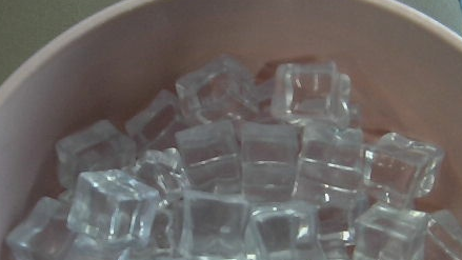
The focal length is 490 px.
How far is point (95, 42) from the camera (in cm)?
14.6
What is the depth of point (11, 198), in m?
0.169
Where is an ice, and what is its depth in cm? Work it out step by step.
Pixel: (98, 147)
Edges: (58, 165), (128, 136)
Apparent size = √((128 - 58)² + (165 - 136)²) = 76 px
Real size ≈ 2.9 cm
Distance from the camera = focal length × real size / apparent size = 490 × 2.9 / 76 = 18.7 cm
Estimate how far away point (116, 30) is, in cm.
14.5
